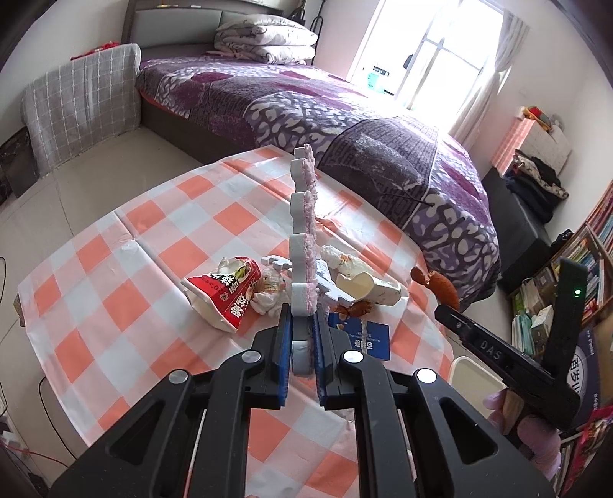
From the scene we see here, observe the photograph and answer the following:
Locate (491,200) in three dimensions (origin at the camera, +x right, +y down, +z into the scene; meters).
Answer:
(1.560, -0.443, 1.445)

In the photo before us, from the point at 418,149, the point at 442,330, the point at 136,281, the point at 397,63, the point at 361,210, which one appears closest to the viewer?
the point at 136,281

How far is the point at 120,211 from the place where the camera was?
0.31 metres

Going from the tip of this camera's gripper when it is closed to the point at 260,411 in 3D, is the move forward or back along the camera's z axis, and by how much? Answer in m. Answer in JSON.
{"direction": "forward", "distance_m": 0.087}

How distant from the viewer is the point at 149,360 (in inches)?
8.31

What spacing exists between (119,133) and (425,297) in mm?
1499

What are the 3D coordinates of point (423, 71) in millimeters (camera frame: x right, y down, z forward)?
(1222, -1840, 1607)

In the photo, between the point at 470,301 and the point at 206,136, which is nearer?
the point at 470,301

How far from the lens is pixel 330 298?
256mm

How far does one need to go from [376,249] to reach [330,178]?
225 millimetres

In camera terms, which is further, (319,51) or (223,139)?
(319,51)

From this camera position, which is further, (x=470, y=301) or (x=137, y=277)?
(x=470, y=301)

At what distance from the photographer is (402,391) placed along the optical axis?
63 mm

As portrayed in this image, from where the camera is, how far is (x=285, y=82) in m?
0.82

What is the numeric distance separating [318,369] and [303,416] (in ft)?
0.70

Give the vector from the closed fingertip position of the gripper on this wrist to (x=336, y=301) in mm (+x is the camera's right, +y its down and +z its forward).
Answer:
(38, 17, 123)

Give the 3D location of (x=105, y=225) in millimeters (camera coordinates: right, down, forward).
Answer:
(-324, -47, 289)

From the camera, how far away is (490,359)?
0.11m

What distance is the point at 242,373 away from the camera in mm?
68

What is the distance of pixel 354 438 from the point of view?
0.22m

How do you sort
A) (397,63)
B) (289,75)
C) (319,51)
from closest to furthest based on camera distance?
1. (289,75)
2. (319,51)
3. (397,63)

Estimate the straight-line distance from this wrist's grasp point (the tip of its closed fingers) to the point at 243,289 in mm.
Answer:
158

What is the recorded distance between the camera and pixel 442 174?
2.007 ft

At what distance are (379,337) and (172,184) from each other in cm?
43.8

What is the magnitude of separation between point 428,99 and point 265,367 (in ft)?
8.91

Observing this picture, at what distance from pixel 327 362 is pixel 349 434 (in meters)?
0.24

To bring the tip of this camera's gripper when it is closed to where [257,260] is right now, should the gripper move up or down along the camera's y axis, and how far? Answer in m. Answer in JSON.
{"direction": "up", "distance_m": 0.025}
